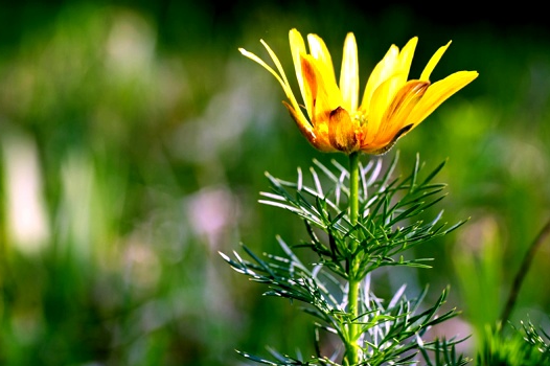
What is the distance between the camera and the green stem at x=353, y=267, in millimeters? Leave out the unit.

280

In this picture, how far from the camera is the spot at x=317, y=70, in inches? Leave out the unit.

10

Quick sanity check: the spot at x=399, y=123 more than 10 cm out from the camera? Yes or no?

Yes.

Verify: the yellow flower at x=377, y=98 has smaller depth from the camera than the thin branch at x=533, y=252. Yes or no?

Yes.

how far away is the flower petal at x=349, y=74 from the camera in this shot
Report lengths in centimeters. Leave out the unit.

29

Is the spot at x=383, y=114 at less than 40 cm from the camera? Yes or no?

Yes.

